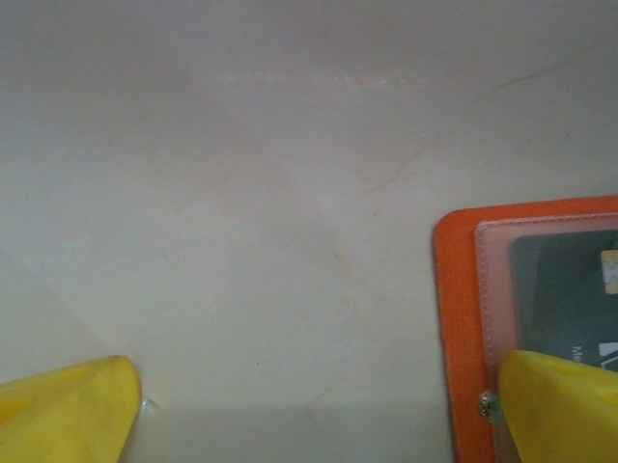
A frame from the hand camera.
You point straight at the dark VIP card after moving 66 millimeters right and 19 millimeters up.
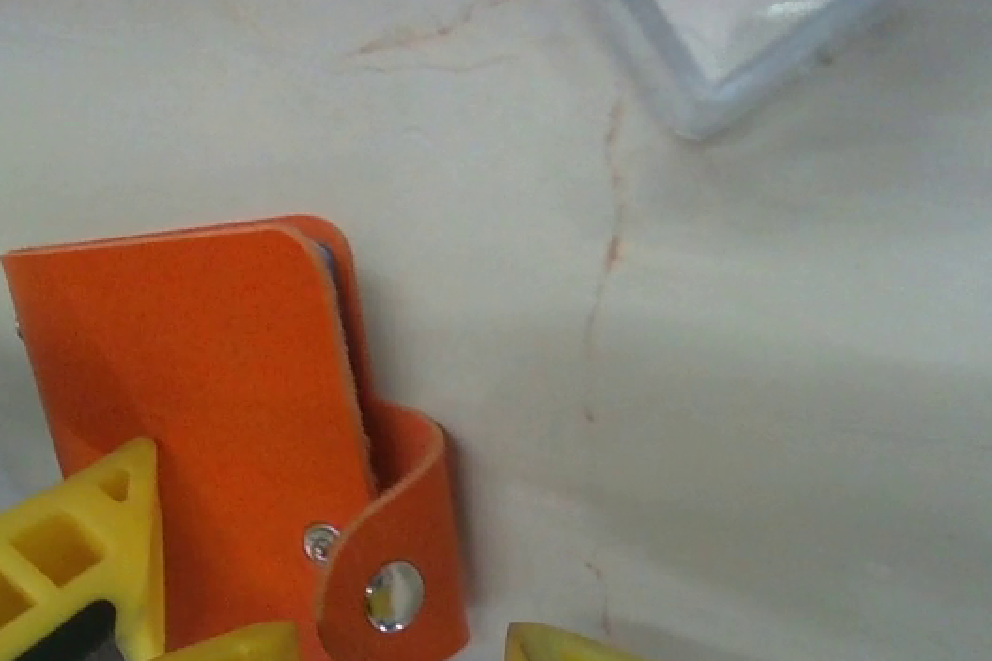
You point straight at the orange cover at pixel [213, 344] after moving 29 millimeters left and 28 millimeters up.
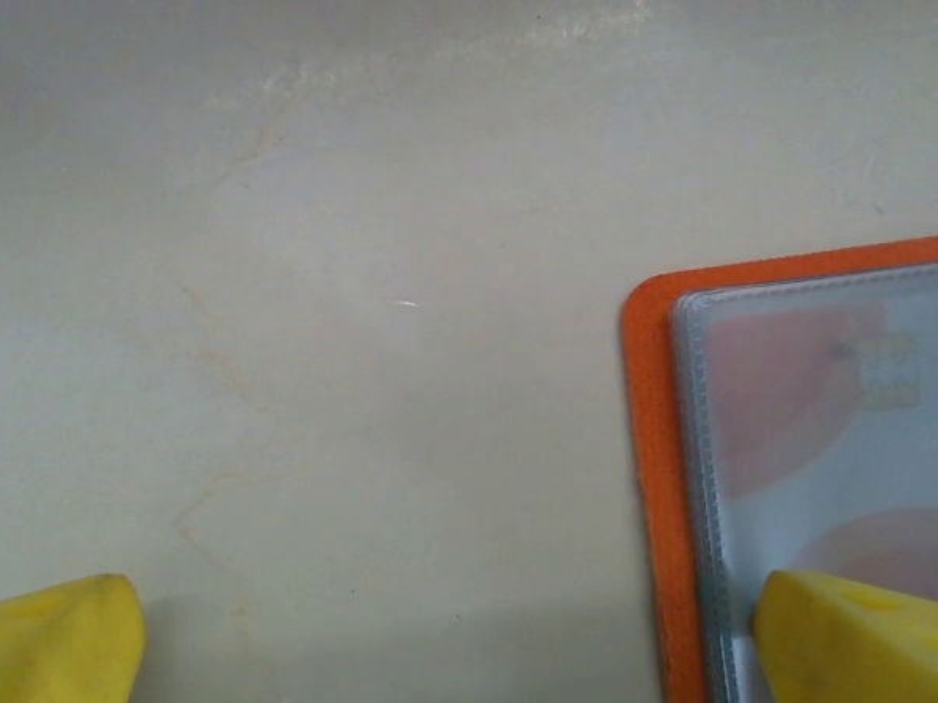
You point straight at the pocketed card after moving 60 millimeters right and 28 millimeters up.
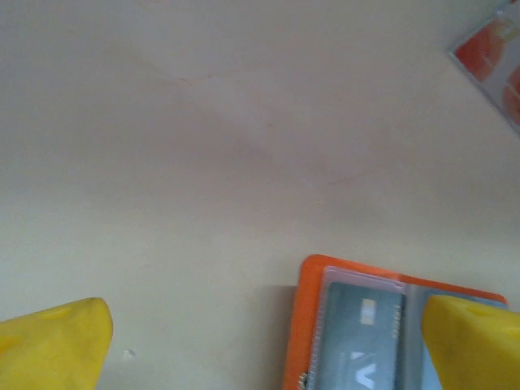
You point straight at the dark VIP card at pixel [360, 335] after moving 43 millimeters right and 45 millimeters down.
